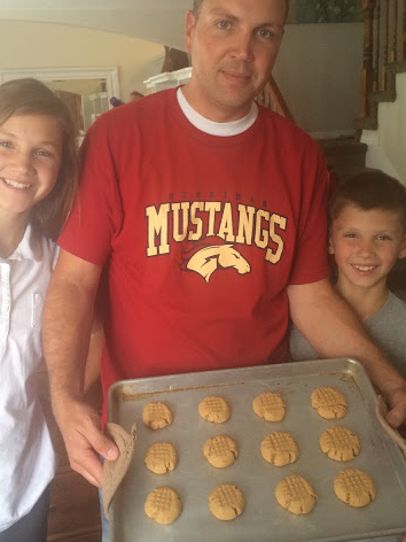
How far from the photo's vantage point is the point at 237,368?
125 cm

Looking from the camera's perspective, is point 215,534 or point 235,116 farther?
point 235,116

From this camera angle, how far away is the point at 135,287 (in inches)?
48.3

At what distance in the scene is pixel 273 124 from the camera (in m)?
1.31

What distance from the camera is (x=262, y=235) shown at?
4.11ft

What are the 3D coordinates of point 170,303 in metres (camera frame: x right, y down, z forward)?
(-0.07, 0.07, 1.22)

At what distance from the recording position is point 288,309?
1.37 meters

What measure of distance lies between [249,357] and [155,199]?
0.44 meters

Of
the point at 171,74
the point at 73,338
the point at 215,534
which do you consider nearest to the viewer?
the point at 215,534

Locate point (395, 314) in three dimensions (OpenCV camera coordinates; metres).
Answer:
(0.48, 0.11, 1.36)

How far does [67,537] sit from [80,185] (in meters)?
1.59

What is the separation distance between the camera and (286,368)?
1.27 m

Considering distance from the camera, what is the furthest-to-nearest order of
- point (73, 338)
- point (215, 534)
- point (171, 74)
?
point (171, 74), point (73, 338), point (215, 534)

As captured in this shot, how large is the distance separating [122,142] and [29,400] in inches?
23.6

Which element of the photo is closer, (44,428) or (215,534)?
(215,534)

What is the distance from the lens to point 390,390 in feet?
3.84

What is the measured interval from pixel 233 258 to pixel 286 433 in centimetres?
39

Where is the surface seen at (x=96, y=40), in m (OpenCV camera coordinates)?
(-1.49, -3.23, 7.46)

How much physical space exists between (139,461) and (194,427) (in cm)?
14

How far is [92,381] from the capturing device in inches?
56.4

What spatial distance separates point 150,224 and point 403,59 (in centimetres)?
427

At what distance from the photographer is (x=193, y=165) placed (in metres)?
1.22
